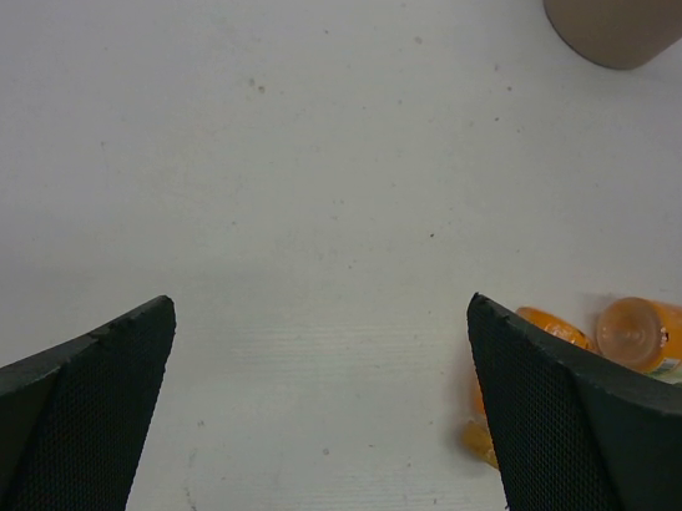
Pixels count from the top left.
* **measured depth of the spot at (166, 472):** 13.0 inches
* **farther object (the spot at (167, 70) | the spot at (352, 460)):** the spot at (167, 70)
* **camera-to-spot at (405, 379) distance:** 15.3 inches
* **the spot at (374, 322) z distance from camera:** 15.6 inches
* **estimated depth of the spot at (146, 466):** 13.0 inches
* **the spot at (84, 44) distance from viewpoint:** 16.2 inches
